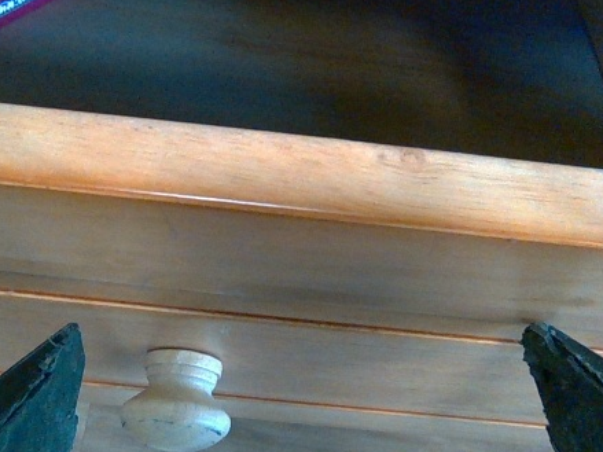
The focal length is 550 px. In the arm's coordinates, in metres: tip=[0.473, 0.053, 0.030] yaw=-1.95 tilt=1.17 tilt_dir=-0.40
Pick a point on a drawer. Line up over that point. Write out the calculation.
Drawer: pixel (363, 276)
Going straight down, the gripper lands at: (296, 337)
Error right in the picture ~ 0.008 m
Error up in the picture ~ 0.000 m
Picture right, in the arm's axes = (cos(yaw), sin(yaw)) = (cos(-1.95), sin(-1.95)) = (-0.370, -0.929)
Picture up, in the arm's axes = (-sin(yaw), cos(yaw)) = (0.929, -0.370)
Move = error right * picture right + error up * picture up = 0.008 * (-0.370, -0.929) + 0.000 * (0.929, -0.370) = (-0.003, -0.007) m
Goal = tip + move = (0.473, 0.053) + (-0.003, -0.007) = (0.470, 0.046) m
Distance to move = sqrt((-0.003)**2 + (-0.007)**2) = 0.008 m
Already lined up (within 0.02 m)? 0.008 < 0.02, so yes
